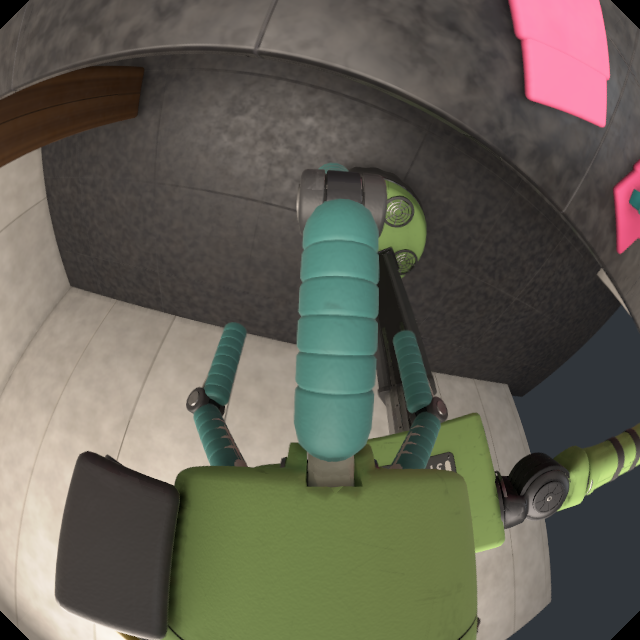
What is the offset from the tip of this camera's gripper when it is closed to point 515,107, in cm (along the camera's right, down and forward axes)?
(27.2, -28.4, 7.1)

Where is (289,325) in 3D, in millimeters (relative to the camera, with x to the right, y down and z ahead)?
(-207, 37, 1759)

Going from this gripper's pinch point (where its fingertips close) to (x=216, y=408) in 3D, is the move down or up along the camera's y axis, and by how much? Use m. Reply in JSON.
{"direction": "down", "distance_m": 0.055}

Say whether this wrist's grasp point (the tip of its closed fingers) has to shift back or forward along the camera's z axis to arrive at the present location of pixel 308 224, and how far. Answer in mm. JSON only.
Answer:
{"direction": "back", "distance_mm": 87}

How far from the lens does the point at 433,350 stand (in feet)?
6.362

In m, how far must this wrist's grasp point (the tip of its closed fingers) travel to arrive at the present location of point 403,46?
0.332

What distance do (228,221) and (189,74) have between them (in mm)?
790

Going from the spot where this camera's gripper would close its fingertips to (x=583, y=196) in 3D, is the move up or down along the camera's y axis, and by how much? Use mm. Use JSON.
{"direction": "up", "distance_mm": 217}

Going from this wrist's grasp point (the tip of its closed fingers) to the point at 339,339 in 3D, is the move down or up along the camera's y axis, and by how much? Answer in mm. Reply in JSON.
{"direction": "down", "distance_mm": 16}

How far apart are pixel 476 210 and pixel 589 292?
162.9 cm

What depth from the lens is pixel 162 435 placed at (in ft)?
3.771

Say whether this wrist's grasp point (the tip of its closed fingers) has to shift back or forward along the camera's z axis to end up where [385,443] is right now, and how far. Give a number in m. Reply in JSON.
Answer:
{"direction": "forward", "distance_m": 0.260}

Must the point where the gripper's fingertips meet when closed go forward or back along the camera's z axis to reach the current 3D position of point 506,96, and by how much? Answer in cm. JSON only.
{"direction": "forward", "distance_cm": 6.3}

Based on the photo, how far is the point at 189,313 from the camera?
1693 millimetres

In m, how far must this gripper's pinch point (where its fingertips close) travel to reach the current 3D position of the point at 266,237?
1.263

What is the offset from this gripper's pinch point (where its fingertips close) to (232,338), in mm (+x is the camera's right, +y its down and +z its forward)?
(-49, 23, 5)

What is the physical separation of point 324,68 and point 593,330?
3.456 m

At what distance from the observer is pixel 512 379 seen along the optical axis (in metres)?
2.343

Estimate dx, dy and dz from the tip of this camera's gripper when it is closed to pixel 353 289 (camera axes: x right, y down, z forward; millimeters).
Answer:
(3, 9, -91)

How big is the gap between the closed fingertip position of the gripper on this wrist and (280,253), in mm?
1295
